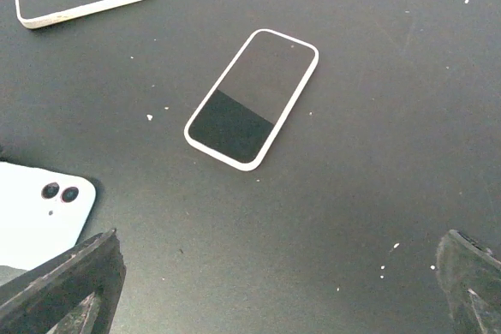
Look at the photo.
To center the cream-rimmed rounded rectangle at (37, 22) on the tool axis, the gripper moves 26.6 cm left and 2.2 cm up.
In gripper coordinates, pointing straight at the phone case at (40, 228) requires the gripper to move down.
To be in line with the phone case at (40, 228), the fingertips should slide 19.0 cm left.
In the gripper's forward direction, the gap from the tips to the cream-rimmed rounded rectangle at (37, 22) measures 30.5 cm.
